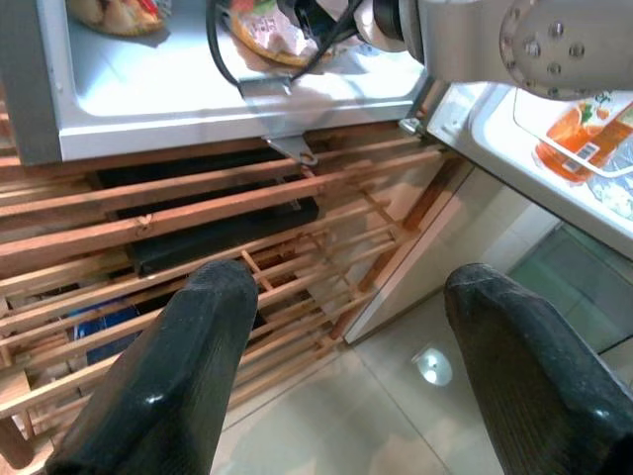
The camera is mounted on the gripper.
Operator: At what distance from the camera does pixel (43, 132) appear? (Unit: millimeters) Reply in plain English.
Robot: From the lens, pixel (43, 132) is about 236 mm away.
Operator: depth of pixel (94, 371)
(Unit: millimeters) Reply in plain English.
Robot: By my estimate, pixel (94, 371) is 375 mm from the camera.
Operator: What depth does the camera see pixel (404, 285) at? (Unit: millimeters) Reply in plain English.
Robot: The depth of pixel (404, 285) is 808 mm.
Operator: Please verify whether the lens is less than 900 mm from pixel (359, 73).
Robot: yes
